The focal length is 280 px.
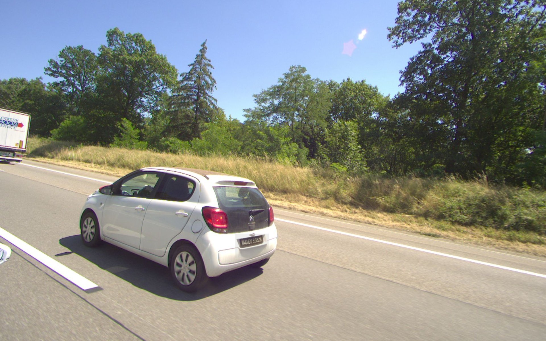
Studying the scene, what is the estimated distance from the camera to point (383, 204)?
46.5 ft

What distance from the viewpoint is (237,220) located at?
3094mm

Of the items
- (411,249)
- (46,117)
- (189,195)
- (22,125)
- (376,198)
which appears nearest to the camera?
(189,195)

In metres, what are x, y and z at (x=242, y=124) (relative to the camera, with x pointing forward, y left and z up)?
(31.43, 3.49, 5.73)

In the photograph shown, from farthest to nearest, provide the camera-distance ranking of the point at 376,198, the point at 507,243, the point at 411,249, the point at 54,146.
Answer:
the point at 54,146 → the point at 376,198 → the point at 507,243 → the point at 411,249

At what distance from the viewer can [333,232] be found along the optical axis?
31.0ft

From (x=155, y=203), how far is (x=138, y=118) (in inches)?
1598

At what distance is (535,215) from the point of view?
11.4 metres

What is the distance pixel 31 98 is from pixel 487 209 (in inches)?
2876

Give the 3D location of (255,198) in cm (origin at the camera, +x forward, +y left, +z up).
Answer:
(305, 21, -21)

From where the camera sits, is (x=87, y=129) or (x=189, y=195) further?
(x=87, y=129)

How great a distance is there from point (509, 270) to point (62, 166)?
3556 cm

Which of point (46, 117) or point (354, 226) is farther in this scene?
point (46, 117)

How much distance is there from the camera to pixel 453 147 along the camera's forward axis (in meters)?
19.4

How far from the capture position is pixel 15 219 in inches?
232

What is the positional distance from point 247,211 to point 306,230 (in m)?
6.23

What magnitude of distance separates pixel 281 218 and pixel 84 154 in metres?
36.8

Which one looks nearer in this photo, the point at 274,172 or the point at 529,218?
the point at 529,218

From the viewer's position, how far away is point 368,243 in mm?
8196

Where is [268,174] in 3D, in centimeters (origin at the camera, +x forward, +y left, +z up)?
(1858, 36, 20)

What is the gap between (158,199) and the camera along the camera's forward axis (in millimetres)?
3672

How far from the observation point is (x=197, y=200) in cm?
397

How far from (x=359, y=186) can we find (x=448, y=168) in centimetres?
789
